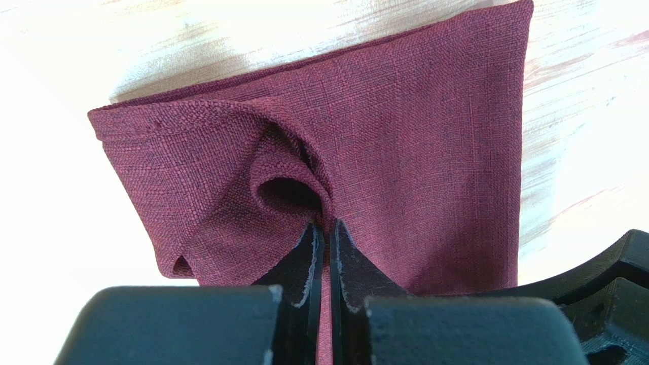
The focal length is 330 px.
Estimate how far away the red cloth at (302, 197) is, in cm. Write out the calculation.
Real span ≈ 17.6 cm
Edges: (150, 237), (521, 140)
Span in pixels = sqrt((521 - 150)^2 + (237 - 140)^2) = 383 px
Depth = focal length * real span / span in pixels = 330 * 17.6 / 383 = 15.2 cm
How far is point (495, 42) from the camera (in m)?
0.14
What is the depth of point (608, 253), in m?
0.12
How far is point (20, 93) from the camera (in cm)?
11.0
